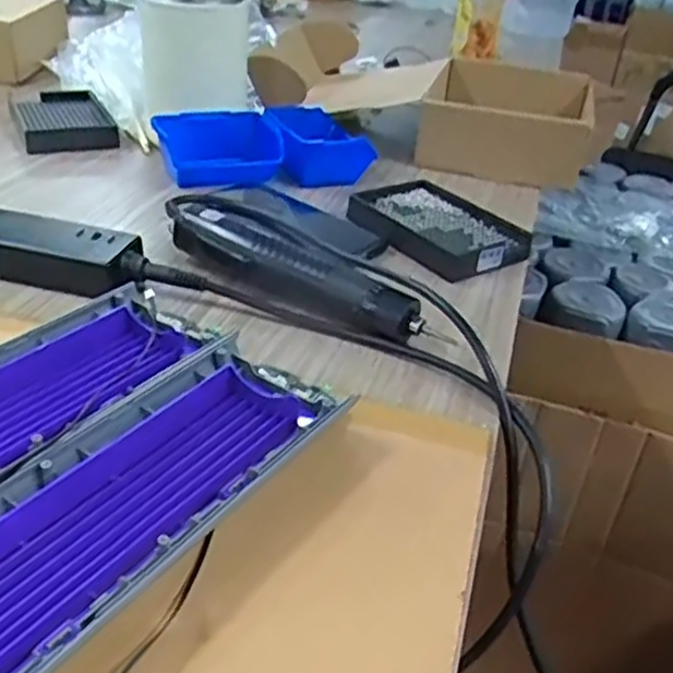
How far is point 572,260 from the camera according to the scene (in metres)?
0.96

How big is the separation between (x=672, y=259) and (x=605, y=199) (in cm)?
19.6

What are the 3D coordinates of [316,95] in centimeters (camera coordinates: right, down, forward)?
(-2.9, -35.1, 111.8)

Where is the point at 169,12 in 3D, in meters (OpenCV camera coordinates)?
(-0.162, -0.314, 0.746)

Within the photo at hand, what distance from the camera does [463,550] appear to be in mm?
352

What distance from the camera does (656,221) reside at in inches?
42.91

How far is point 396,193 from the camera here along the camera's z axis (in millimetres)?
726

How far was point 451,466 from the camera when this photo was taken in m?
0.40

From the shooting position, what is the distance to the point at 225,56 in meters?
0.78

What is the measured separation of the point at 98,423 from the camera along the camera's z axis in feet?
1.17

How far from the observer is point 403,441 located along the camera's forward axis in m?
0.41

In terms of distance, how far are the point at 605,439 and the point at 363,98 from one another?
543 millimetres

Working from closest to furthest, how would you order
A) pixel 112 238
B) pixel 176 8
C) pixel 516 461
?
pixel 516 461 → pixel 112 238 → pixel 176 8

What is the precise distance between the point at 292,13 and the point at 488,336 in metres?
1.38

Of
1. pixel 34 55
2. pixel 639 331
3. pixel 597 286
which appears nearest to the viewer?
pixel 639 331

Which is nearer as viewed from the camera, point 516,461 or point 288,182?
point 516,461

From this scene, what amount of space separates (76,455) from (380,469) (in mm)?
150

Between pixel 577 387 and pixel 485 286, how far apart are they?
0.35 meters

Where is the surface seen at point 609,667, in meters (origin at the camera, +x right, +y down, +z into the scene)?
(0.349, 0.423, 0.957)

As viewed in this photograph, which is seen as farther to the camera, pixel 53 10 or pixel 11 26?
pixel 53 10

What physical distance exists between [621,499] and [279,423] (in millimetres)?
637

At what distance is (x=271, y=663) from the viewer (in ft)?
0.95

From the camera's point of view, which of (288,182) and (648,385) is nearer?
(288,182)
